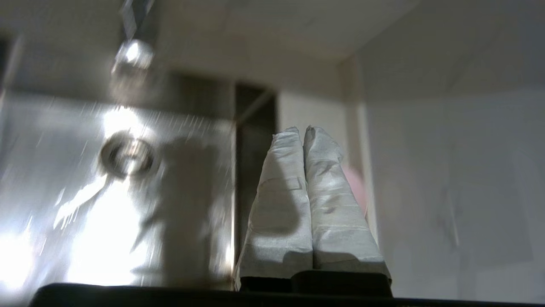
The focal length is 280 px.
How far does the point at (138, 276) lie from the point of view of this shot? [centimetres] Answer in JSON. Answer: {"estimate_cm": 53.7}
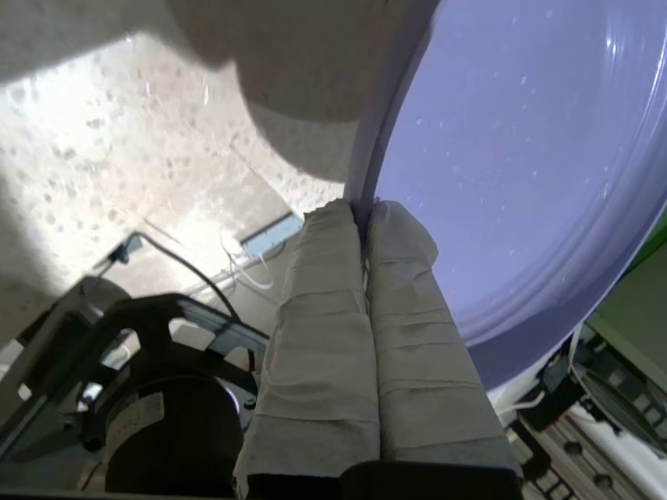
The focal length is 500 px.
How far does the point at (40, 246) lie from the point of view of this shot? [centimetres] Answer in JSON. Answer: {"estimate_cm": 18.0}
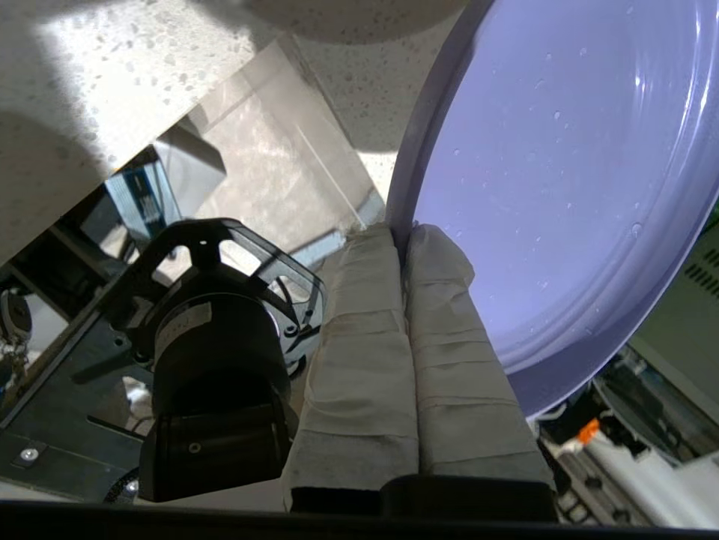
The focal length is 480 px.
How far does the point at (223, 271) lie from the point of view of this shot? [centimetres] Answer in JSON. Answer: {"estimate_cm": 33.7}
